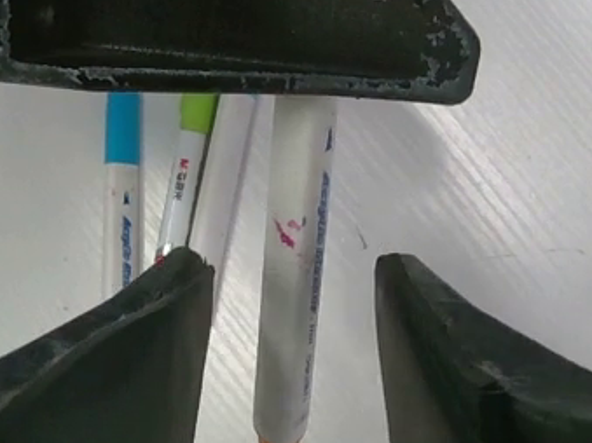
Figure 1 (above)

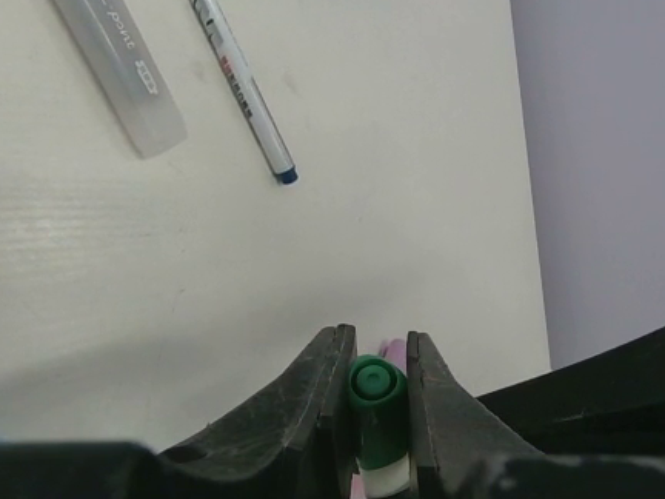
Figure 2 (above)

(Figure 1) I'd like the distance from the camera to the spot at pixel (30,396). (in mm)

About 69 mm.

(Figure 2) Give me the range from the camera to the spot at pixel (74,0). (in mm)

About 221 mm.

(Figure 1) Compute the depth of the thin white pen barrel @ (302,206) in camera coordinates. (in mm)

About 130 mm.

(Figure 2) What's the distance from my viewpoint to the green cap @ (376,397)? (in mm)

About 120 mm.

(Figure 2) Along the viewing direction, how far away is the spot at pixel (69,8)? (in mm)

About 223 mm.

